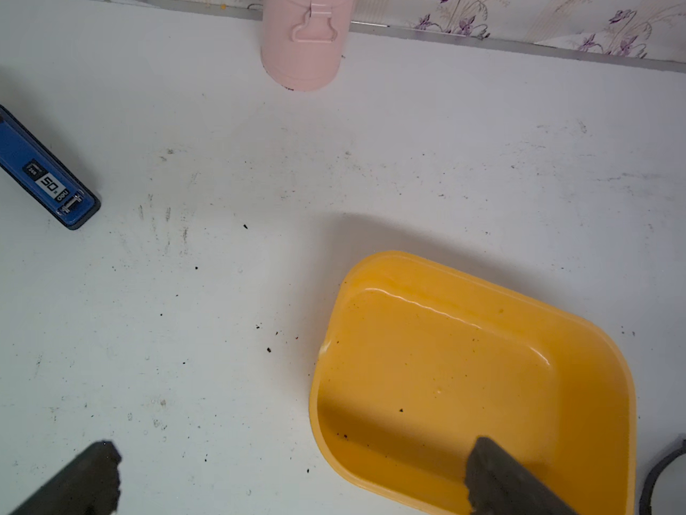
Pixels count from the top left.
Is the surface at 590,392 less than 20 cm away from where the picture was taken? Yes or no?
No
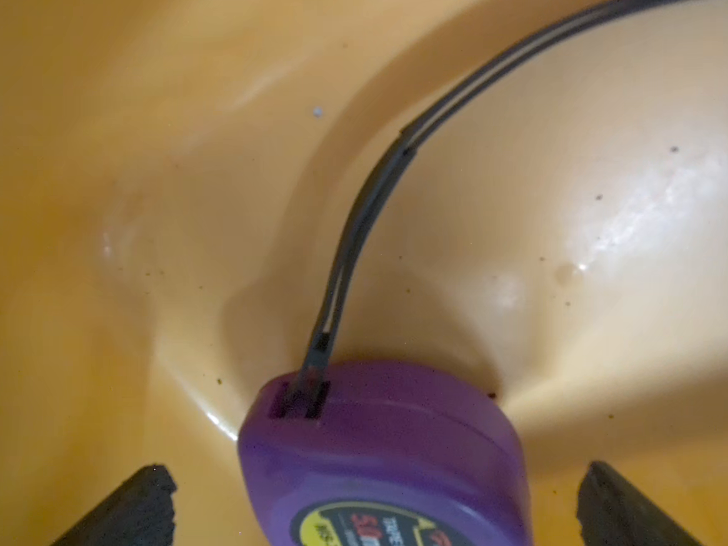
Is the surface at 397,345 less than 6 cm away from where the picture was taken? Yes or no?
No
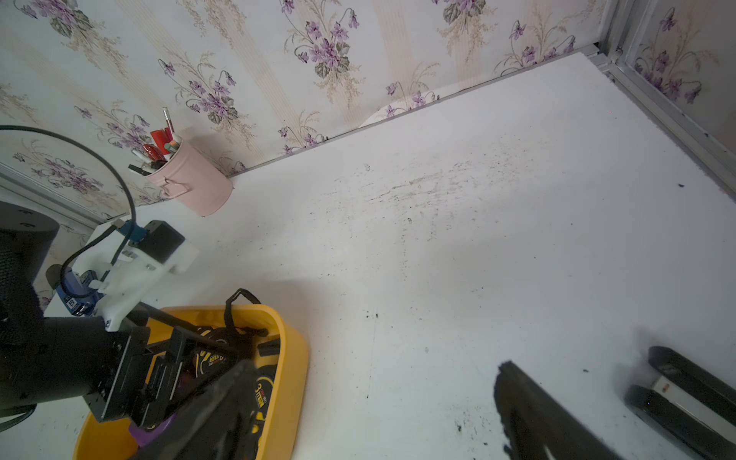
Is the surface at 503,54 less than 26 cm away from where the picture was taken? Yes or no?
No
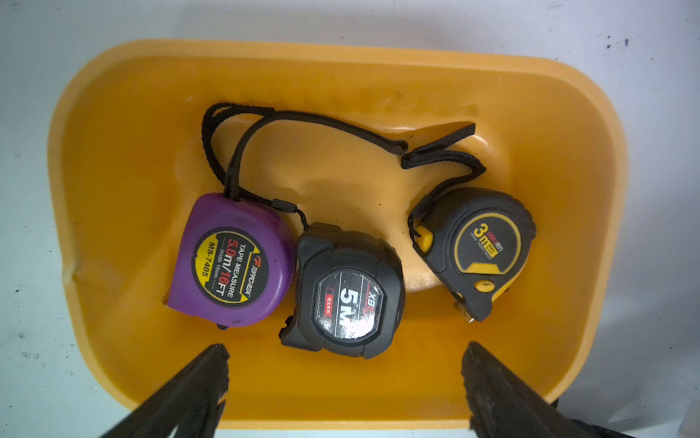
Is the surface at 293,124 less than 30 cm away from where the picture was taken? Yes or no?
Yes
